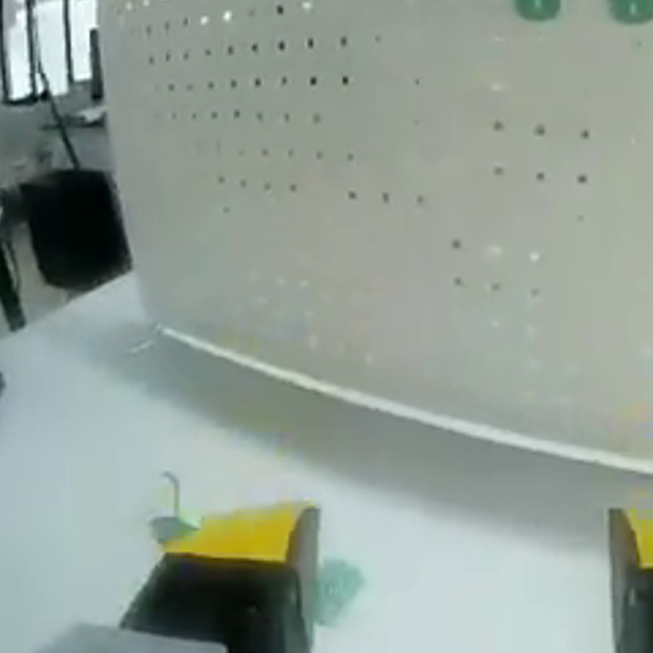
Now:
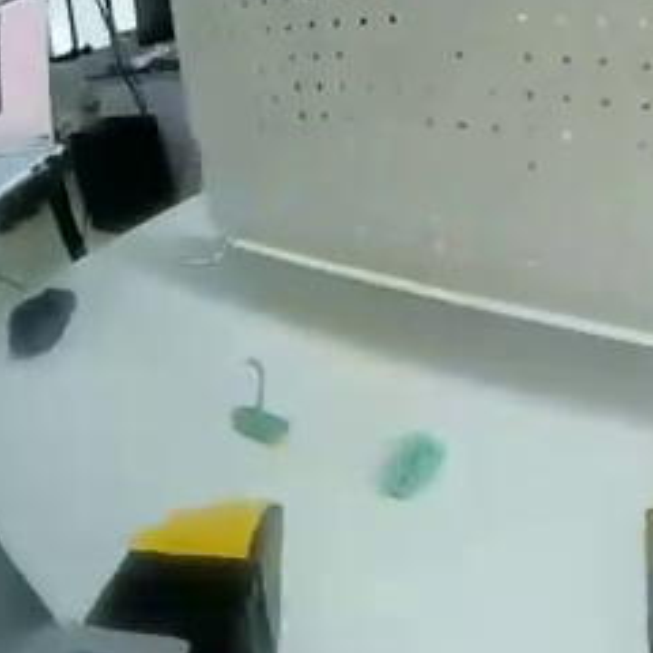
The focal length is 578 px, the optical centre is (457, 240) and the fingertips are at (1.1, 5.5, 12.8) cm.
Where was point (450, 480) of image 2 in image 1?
[373, 606]
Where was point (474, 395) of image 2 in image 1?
[401, 514]
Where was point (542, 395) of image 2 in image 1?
[472, 515]
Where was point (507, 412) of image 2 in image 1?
[435, 533]
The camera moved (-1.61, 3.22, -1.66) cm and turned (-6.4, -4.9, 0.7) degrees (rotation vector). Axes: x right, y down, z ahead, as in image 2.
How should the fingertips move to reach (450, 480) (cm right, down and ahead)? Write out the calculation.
Same point in image 1: (373, 606)
Lens distortion: too large to triangulate
Depth ≈ 31.2 cm
Right of the camera ≈ -0.4 cm
Down from the camera ≈ 13.8 cm
From the fingertips = (right, down, depth) − fingertips = (-0.4, 13.8, 31.2) − (1.1, 5.5, 12.8) = (-1.5, 8.3, 18.4) cm
Would the fingertips close on that exact spot? no
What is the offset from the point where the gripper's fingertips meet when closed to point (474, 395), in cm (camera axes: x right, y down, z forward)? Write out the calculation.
Same point in image 1: (401, 514)
Lens distortion: too large to triangulate
Depth ≈ 37.7 cm
Right of the camera ≈ 1.1 cm
Down from the camera ≈ 10.4 cm
From the fingertips = (right, down, depth) − fingertips = (1.1, 10.4, 37.7) − (1.1, 5.5, 12.8) = (0.0, 4.9, 24.9) cm
Would the fingertips close on that exact spot? no
